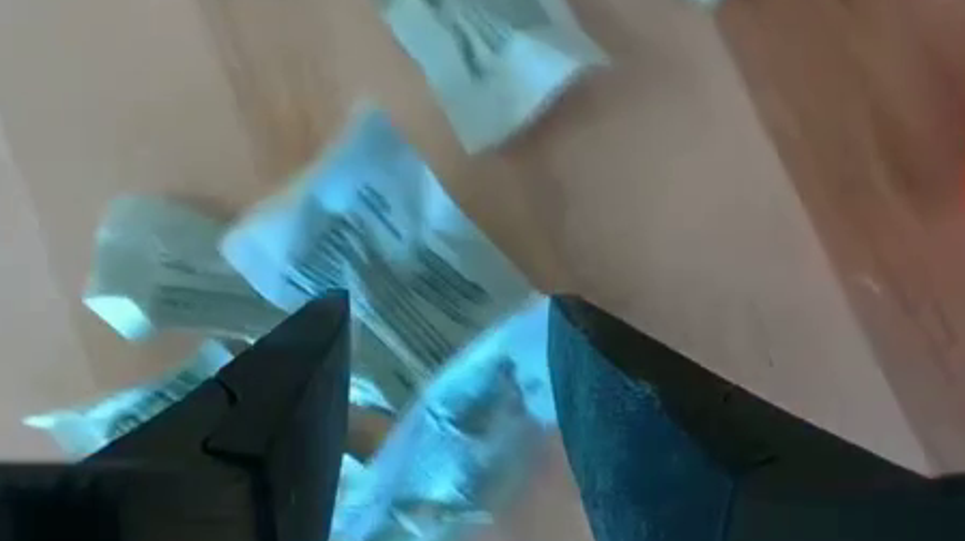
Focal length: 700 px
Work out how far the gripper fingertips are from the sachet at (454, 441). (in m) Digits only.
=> 0.020
